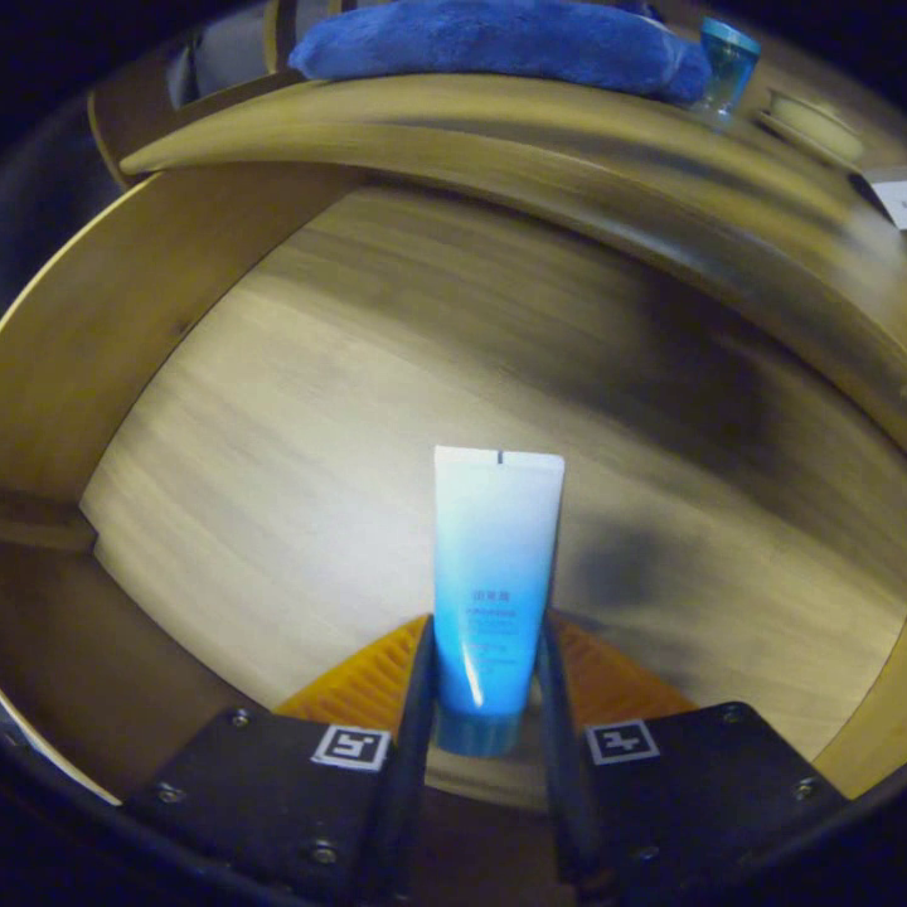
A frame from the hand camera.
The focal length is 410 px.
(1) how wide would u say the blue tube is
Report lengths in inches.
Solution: 1.3 inches
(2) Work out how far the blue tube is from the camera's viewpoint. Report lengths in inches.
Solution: 4.6 inches
